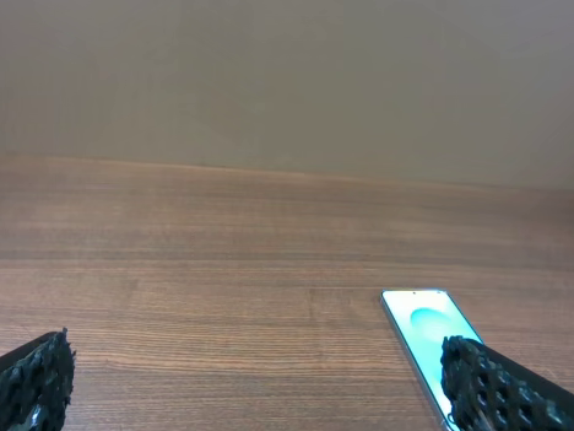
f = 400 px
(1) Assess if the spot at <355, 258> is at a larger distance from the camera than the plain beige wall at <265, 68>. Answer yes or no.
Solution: No.
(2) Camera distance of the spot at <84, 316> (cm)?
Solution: 32.3 centimeters.
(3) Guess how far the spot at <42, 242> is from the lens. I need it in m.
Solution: 0.402 meters.
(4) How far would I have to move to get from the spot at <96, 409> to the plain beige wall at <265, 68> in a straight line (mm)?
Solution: 460 millimeters.
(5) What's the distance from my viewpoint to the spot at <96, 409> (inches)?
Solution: 10.0 inches.
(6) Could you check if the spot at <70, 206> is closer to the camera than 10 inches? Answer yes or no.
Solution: No.
